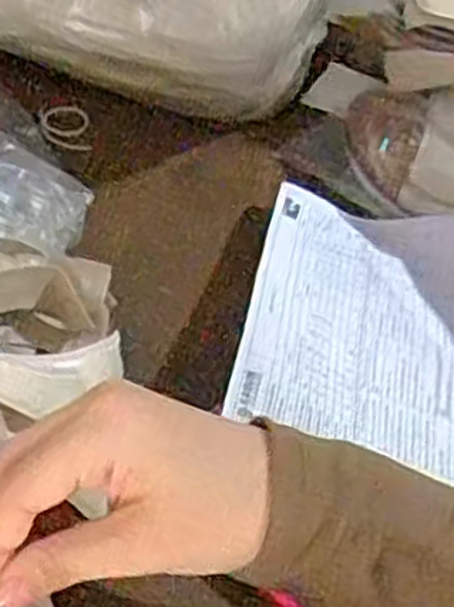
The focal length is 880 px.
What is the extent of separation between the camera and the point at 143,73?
20.65 inches

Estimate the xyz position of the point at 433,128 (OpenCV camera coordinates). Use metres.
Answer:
(0.124, -0.107, 0.559)

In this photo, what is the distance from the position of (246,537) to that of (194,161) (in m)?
0.333

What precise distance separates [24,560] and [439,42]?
1.374ft

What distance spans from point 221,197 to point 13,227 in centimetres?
15.7

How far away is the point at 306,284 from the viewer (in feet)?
1.633

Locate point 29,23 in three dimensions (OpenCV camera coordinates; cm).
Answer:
(-11.4, -16.2, 49.7)

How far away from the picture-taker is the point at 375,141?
1.877ft

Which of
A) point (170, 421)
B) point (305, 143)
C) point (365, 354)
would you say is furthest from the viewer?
point (305, 143)

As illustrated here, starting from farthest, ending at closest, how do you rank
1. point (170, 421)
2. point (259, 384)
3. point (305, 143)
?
point (305, 143), point (259, 384), point (170, 421)

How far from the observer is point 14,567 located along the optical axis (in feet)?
0.957

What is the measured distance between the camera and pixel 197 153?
59.0cm

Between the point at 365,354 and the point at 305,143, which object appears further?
the point at 305,143

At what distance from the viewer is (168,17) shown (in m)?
0.489

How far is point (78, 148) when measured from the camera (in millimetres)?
586

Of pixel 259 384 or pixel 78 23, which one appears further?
pixel 78 23

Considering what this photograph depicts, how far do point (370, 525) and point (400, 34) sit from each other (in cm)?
35.9

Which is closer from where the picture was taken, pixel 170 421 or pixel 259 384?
pixel 170 421

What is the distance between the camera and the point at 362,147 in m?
0.575

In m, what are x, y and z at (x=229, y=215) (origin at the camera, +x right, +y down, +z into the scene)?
(0.001, -0.058, 0.588)

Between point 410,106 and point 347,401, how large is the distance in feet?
0.731

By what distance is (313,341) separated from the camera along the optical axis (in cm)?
46.5

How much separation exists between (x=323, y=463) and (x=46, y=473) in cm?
10.3
